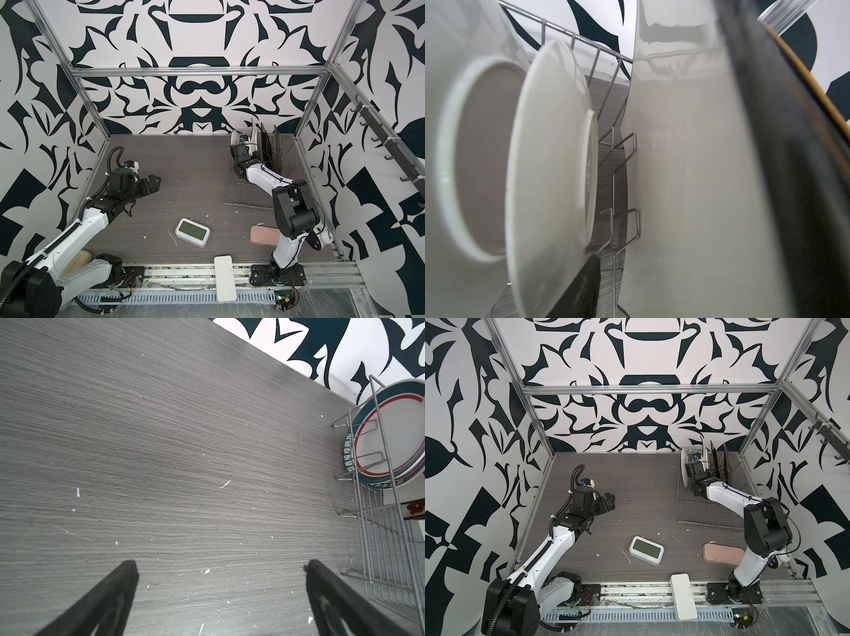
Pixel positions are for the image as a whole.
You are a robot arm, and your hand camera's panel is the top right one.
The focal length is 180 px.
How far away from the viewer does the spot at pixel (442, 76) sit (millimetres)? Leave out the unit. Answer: 64
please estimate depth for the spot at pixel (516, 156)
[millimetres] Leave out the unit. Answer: 60
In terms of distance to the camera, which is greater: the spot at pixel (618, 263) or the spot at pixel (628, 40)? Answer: spot at pixel (628, 40)
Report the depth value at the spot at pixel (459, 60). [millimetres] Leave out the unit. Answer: 71
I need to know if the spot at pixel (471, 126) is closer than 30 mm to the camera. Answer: no
